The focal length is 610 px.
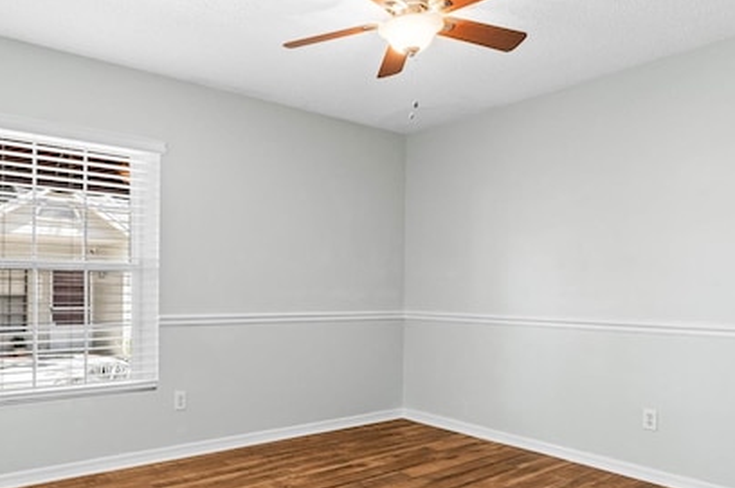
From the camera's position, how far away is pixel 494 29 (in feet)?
8.11

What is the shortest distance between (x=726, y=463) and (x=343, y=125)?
3318 millimetres

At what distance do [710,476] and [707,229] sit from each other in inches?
52.3

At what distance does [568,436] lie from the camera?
401cm

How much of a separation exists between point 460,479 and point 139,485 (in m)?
1.80

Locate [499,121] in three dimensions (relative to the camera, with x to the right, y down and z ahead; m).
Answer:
(0.94, -0.87, 4.62)

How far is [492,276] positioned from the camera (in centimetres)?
457

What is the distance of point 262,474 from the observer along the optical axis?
3.40m

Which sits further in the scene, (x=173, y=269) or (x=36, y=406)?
(x=173, y=269)

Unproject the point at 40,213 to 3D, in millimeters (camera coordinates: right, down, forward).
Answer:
(-1826, -172, 3259)

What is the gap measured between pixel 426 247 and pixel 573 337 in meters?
1.44

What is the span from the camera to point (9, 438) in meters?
3.02

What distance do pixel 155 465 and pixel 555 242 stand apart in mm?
2945

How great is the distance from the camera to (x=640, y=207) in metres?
3.82

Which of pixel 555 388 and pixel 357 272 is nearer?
pixel 555 388

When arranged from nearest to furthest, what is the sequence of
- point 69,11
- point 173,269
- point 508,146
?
point 69,11
point 173,269
point 508,146

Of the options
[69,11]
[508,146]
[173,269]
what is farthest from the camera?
[508,146]

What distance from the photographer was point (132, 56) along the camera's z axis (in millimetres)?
3478

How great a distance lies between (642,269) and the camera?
3.78 m

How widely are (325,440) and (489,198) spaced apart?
7.00 ft

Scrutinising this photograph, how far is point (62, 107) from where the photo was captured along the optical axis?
11.0ft

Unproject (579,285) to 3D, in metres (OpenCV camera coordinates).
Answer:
(1.35, 0.28, 4.07)
